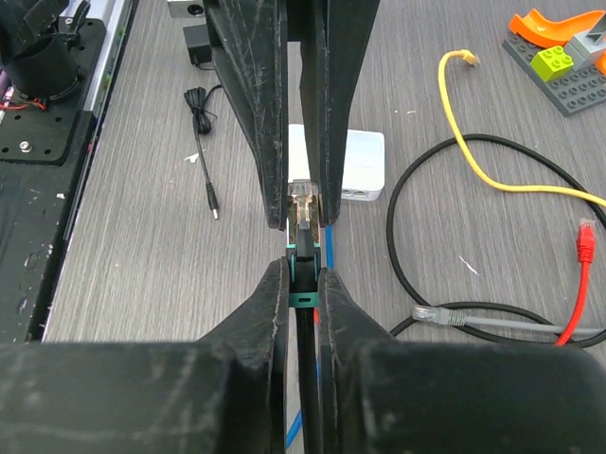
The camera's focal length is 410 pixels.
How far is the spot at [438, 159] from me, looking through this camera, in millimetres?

Approx. 437 mm.

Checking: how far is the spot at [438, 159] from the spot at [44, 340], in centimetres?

Approx. 40.8 cm.

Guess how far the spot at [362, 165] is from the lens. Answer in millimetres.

Approx. 402 mm.

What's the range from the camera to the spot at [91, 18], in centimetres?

Approx. 49.2 cm.

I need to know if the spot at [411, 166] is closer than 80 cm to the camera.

Yes.

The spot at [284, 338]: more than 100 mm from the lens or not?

No.

